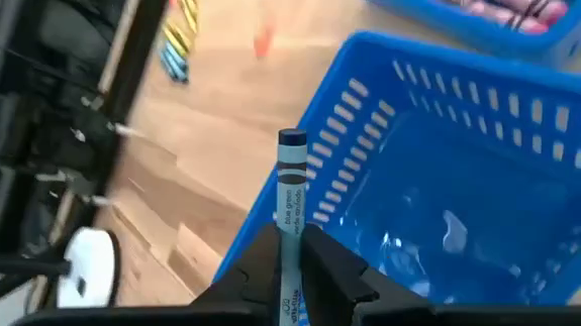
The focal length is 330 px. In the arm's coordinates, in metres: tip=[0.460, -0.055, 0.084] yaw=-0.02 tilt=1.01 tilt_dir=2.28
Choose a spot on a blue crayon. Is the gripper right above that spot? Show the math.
Blue crayon: pixel (292, 137)
Where the gripper would land: (407, 254)
Gap right in the image ≈ 0.018 m, ignoring height (the point only appears left of the landing spot because of the viewpoint)
Gap up in the image ≈ 0.023 m
Image right, in the arm's axes = (cos(yaw), sin(yaw)) = (cos(-0.02), sin(-0.02)) = (1.000, -0.020)
Image up, in the arm's axes = (-sin(yaw), cos(yaw)) = (0.020, 1.000)
Move = gap right × image right + gap up × image up = 0.018 × (1.000, -0.020) + 0.023 × (0.020, 1.000) = (0.018, 0.023) m
Goal = tip + move = (0.460, -0.055) + (0.018, 0.023) = (0.478, -0.032) m
Length of the move = √(0.018² + 0.023²) = 0.029 m
Lined up (within 0.02 m)? 0.029 ≥ 0.02, so no
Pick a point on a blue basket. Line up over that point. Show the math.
Blue basket: pixel (443, 126)
Where the gripper would land: (407, 254)
Gap right in the image ≈ 0.028 m
Gap up in the image ≈ 0.061 m
Image right, in the arm's axes = (cos(yaw), sin(yaw)) = (cos(-0.02), sin(-0.02)) = (1.000, -0.020)
Image up, in the arm's axes = (-sin(yaw), cos(yaw)) = (0.020, 1.000)
Move = gap right × image right + gap up × image up = 0.028 × (1.000, -0.020) + 0.061 × (0.020, 1.000) = (0.029, 0.060) m
Goal = tip + move = (0.460, -0.055) + (0.029, 0.060) = (0.489, 0.005) m
Length of the move = √(0.029² + 0.060²) = 0.067 m
Lined up already (within 0.02 m)? 0.067 ≥ 0.02, so no
